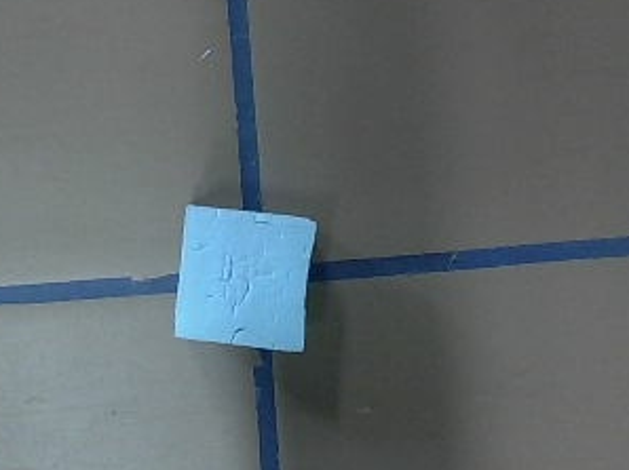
Distance between the spot at column 277, row 454 and the spot at column 305, row 167 please
(in centimeters) Answer: 15.4 cm
Give me the depth of the spot at column 305, row 167. (in centimeters) Answer: 51.2 cm
Quick one: depth of the spot at column 277, row 454? (in centimeters) Answer: 52.2 cm
